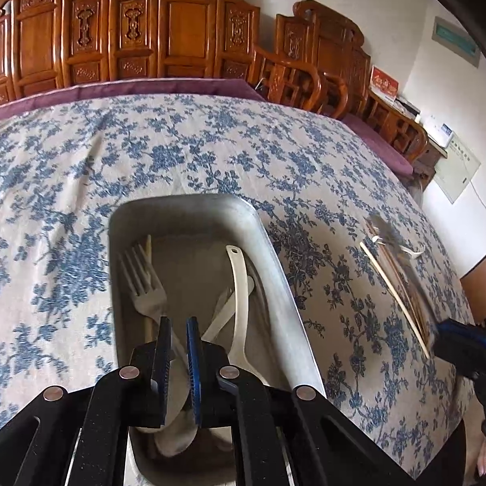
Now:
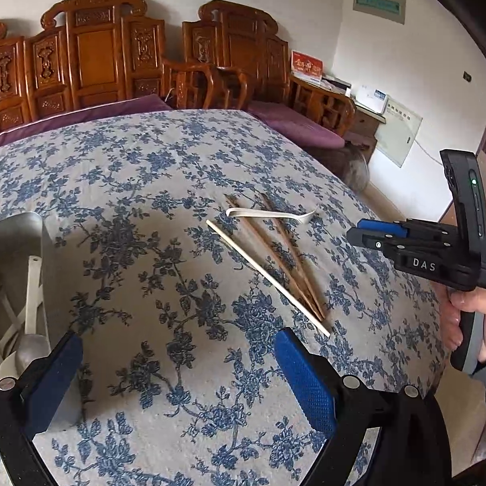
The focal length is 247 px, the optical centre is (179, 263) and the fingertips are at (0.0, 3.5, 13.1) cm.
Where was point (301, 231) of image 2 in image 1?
[412, 265]
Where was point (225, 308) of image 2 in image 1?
[380, 327]
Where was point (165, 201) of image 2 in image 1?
[324, 212]
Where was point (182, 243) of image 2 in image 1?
[347, 260]
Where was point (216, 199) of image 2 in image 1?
[359, 220]
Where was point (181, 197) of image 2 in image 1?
[335, 212]
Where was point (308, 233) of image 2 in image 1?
[416, 268]
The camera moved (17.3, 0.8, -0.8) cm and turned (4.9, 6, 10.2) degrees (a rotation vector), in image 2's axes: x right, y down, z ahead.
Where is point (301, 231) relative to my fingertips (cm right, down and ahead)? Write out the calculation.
Match in image 1: (412, 265)
Lens distortion: too large to triangulate
Estimated depth ≈ 30.8 cm
Right of the camera ≈ 16.8 cm
Down from the camera ≈ -4.4 cm
From the fingertips = (right, down, depth) − fingertips = (16.8, -4.4, 30.8) − (0.0, 3.5, 13.1) = (16.8, -7.9, 17.7) cm
Between the fingers? no
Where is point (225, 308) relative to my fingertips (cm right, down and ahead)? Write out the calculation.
Match in image 1: (380, 327)
Lens distortion: too large to triangulate
Estimated depth ≈ 23.0 cm
Right of the camera ≈ 4.4 cm
Down from the camera ≈ 4.3 cm
From the fingertips = (right, down, depth) − fingertips = (4.4, 4.3, 23.0) − (0.0, 3.5, 13.1) = (4.4, 0.8, 9.9) cm
Between the fingers? no
